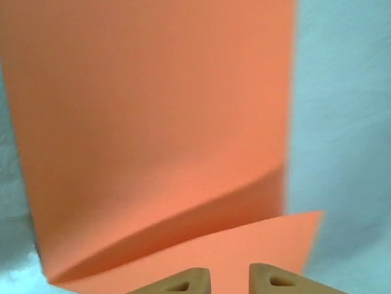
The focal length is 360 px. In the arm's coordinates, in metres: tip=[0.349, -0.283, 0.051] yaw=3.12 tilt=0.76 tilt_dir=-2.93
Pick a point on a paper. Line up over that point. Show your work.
Paper: pixel (144, 85)
Where the gripper would land: (151, 228)
Gap right in the image ~ 0.000 m
Gap up in the image ~ 0.047 m
Image right, in the arm's axes = (cos(yaw), sin(yaw)) = (cos(3.12), sin(3.12)) = (-1.000, 0.022)
Image up, in the arm's axes = (-sin(yaw), cos(yaw)) = (-0.022, -1.000)
Move = gap right * image right + gap up * image up = 0.000 * (-1.000, 0.022) + 0.047 * (-0.022, -1.000) = (-0.001, -0.047) m
Goal = tip + move = (0.349, -0.283) + (-0.001, -0.047) = (0.348, -0.330) m
Length of the move = sqrt((-0.001)**2 + (-0.047)**2) = 0.047 m
Lined up before the move (within 0.02 m)? 0.047 >= 0.02, so no
